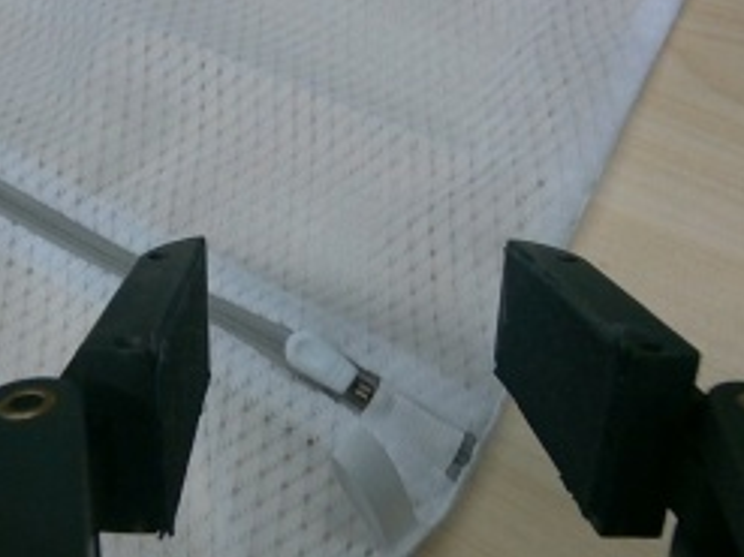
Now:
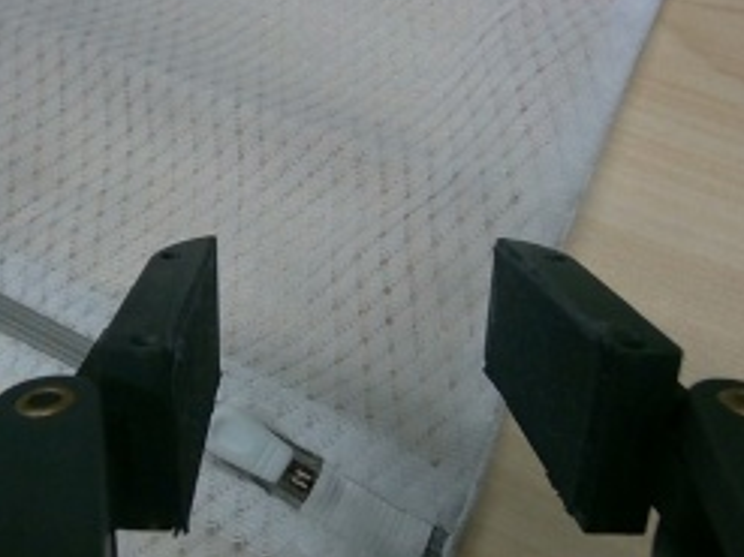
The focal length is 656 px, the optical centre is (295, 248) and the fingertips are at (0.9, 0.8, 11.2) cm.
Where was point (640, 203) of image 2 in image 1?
[642, 193]
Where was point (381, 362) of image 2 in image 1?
[426, 309]
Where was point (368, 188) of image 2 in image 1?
[420, 170]
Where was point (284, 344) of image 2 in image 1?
[348, 291]
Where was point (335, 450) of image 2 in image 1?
[391, 372]
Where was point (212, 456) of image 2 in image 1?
[290, 373]
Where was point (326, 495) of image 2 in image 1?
[382, 405]
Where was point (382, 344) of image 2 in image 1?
[427, 295]
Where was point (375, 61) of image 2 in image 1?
[427, 67]
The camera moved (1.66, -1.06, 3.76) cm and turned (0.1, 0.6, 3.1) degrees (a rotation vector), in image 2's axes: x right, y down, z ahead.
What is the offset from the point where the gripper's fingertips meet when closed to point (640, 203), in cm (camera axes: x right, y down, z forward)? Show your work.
Match in image 1: (642, 193)
Lens distortion: small
With the camera's turn undone = (642, 193) rotated by (-0.1, -0.6, -3.1) degrees = (630, 176)
Shift in y = 176 - 203 = -27 px
Pixels from centre = 176 - 248 = -72 px
Depth = (focal length * move down - pixels from centre * move ahead) / shift = (656 * (-1.06) - (-72) * 3.76) / (-27) = (-695.36 - (-270.72)) / (-27) = -424.64 / (-27) = 15.7 cm
Right of the camera = (x - centre x) * depth / focal length = (640 - 295) * 15.7 / 656 = 8.3 cm
Down from the camera = (y - centre y) * depth / focal length = (203 - 248) * 15.7 / 656 = -1.1 cm
From the fingertips = (right, down, depth) - fingertips = (8.3, -1.1, 15.7) - (0.9, 0.8, 11.2) = (7.4, -1.9, 4.5) cm
Would closing now pinch that exact spot? no
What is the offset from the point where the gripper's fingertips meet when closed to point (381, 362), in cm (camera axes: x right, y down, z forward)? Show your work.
Match in image 1: (426, 309)
Lens distortion: small
With the camera's turn undone = (426, 309) rotated by (-0.1, -0.6, -3.1) degrees = (422, 303)
Shift in y = 303 - 362 = -59 px
Pixels from centre = 303 - 248 = 55 px
Depth = (focal length * move down - pixels from centre * move ahead) / shift = (656 * (-1.06) - 55 * 3.76) / (-59) = (-695.36 - 206.8) / (-59) = -902.16 / (-59) = 15.3 cm
Right of the camera = (x - centre x) * depth / focal length = (381 - 295) * 15.3 / 656 = 2.0 cm
Down from the camera = (y - centre y) * depth / focal length = (362 - 248) * 15.3 / 656 = 2.7 cm
From the fingertips = (right, down, depth) - fingertips = (2.0, 2.7, 15.3) - (0.9, 0.8, 11.2) = (1.1, 1.9, 4.1) cm
Would closing now pinch that exact spot? no
